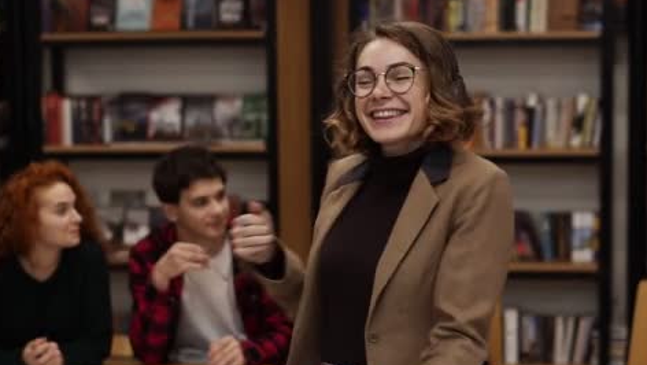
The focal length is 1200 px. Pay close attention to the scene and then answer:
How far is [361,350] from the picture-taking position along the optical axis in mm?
1908

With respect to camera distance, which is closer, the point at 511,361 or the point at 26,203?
the point at 26,203

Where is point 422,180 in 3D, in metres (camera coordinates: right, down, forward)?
(0.16, 0.00, 1.90)

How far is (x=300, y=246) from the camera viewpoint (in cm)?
499

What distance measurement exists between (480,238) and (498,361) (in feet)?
5.22

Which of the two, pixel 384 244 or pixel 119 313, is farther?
pixel 119 313

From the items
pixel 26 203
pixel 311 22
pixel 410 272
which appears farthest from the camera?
pixel 311 22

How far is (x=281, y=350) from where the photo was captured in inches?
122

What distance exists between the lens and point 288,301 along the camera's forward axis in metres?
2.11

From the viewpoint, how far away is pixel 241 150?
4994 mm

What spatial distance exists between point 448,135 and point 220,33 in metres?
3.21

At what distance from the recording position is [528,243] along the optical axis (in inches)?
197

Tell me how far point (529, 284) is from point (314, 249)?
3277 mm

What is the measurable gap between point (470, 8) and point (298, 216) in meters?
1.11

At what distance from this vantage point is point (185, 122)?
5.14 metres

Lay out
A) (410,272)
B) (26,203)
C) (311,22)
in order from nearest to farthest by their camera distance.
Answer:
(410,272)
(26,203)
(311,22)

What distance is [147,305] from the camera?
3.21 m

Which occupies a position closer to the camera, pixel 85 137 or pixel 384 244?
pixel 384 244

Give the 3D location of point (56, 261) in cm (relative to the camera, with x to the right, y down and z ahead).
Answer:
(-74, 22, 332)

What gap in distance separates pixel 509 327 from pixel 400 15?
4.48 ft

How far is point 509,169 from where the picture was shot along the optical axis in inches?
202

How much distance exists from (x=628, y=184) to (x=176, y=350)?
7.76 ft

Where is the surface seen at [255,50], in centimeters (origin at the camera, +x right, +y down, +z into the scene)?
(-29, -57, 522)
